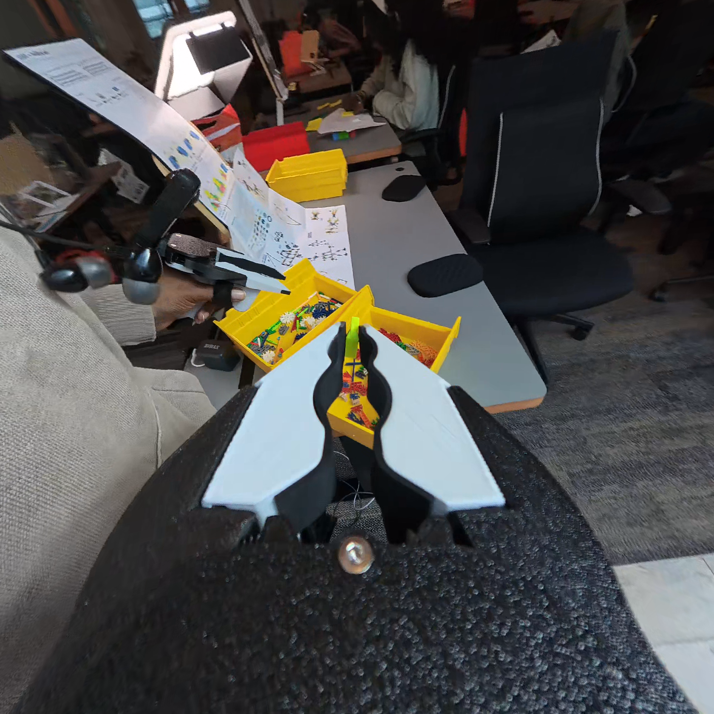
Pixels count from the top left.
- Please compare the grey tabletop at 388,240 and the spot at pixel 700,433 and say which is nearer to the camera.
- the grey tabletop at 388,240
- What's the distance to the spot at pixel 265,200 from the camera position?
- roughly 97.8 centimeters
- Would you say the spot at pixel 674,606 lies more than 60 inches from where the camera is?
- nope
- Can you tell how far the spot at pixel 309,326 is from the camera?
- roughly 73.7 centimeters
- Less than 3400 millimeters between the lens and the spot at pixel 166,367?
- yep
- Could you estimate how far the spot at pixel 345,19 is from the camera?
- roughly 343.8 centimeters
